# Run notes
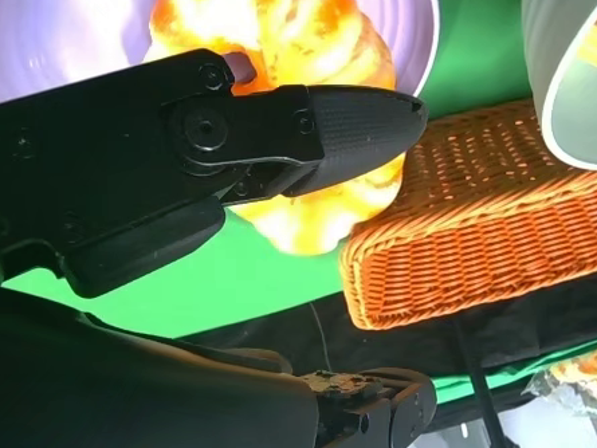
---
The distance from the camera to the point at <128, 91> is 7.8cm.
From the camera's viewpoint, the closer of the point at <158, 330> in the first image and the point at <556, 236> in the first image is the point at <556, 236> in the first image.
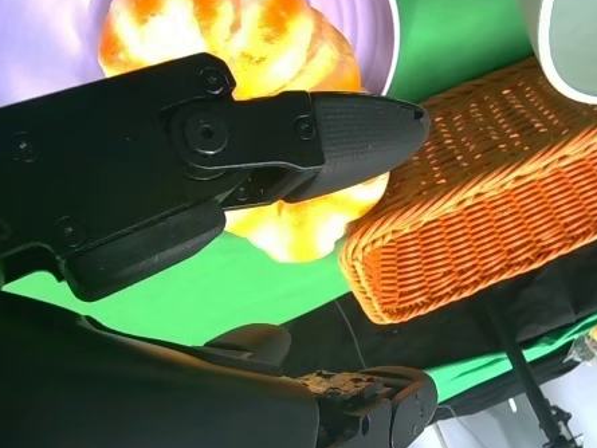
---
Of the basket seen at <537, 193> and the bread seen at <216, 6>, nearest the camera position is the bread.
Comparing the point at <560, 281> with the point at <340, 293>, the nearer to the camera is the point at <340, 293>.
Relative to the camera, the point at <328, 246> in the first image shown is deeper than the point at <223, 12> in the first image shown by 9.1cm.
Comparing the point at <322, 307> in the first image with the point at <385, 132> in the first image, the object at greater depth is the point at <322, 307> in the first image.
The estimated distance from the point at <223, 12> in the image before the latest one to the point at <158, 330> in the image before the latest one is 41.5cm.
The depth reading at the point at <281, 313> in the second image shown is 55.3cm.
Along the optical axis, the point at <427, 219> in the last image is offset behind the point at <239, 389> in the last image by 20.4cm.
